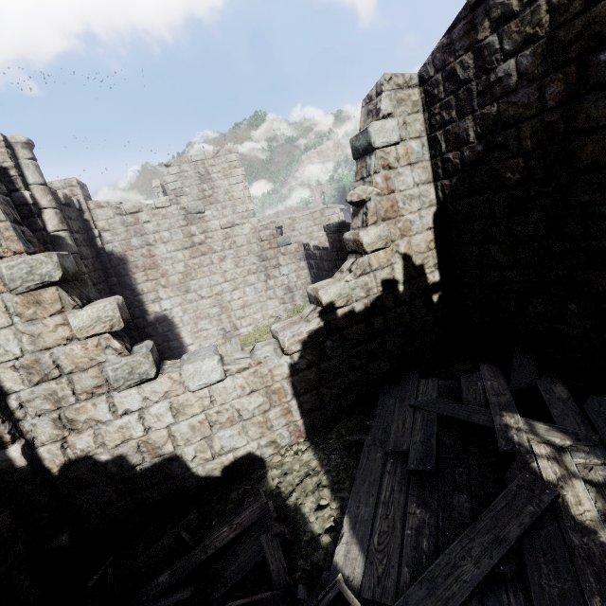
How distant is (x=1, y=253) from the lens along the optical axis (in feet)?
14.0

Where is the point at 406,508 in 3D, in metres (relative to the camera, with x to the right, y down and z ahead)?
(1.36, 2.70, 3.97)

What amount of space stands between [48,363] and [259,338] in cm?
918

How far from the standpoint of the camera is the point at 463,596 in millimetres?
2902

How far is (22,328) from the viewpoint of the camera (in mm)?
4445

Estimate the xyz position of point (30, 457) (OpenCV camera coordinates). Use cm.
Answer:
(-405, 230, 450)

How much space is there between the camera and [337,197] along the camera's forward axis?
196 ft

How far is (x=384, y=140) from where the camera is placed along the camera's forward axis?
6047 millimetres

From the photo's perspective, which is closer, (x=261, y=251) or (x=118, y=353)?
(x=118, y=353)

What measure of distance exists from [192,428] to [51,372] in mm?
2351

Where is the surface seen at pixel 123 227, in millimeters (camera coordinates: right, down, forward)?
(-7504, -3148, 12672)

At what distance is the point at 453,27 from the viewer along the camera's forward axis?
5.25 metres

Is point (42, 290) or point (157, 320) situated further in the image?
point (157, 320)

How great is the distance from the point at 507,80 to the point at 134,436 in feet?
27.4

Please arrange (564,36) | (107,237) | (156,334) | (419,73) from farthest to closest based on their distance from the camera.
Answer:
(156,334), (107,237), (419,73), (564,36)

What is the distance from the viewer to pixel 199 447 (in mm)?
5520

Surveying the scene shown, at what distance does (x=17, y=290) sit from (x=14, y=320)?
457 millimetres

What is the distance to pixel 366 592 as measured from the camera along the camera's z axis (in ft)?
10.7

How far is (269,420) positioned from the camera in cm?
593

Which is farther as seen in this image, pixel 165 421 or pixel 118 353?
pixel 165 421

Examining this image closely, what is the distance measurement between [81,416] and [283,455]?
11.7 feet

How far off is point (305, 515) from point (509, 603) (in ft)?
8.64

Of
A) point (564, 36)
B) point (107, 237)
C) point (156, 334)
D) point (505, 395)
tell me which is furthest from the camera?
point (156, 334)
